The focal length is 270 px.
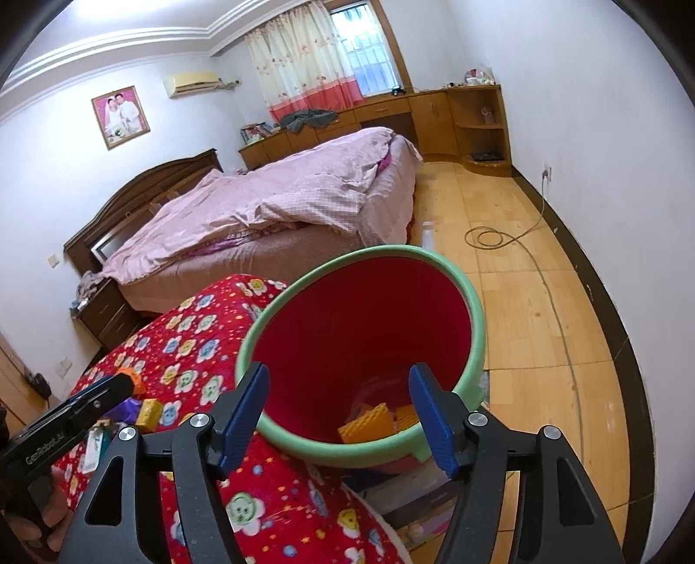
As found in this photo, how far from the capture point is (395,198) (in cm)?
106.6

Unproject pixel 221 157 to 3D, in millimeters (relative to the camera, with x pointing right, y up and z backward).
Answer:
(-1519, 1772, -2828)

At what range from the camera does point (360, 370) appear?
0.42m

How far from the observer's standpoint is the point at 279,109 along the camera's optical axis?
9.336 feet

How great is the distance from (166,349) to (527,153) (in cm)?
201.1

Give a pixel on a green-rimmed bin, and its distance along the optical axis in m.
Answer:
(476, 313), 0.210 m

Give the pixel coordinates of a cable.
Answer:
(491, 236)

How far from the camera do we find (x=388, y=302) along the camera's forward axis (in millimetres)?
347

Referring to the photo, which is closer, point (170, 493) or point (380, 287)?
point (170, 493)

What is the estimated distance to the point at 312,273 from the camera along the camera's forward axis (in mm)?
338

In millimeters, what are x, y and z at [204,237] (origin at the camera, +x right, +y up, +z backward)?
(-571, 247, -1001)

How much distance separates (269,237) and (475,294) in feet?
2.49

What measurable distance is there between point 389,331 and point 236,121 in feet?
13.02

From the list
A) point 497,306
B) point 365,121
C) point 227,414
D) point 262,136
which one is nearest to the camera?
point 227,414

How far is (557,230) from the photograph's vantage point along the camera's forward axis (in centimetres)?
103.2

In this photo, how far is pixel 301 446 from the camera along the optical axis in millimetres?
174

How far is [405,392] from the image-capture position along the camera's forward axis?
16.40 inches

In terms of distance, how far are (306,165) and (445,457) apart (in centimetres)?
160.4

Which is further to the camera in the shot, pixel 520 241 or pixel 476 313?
pixel 520 241
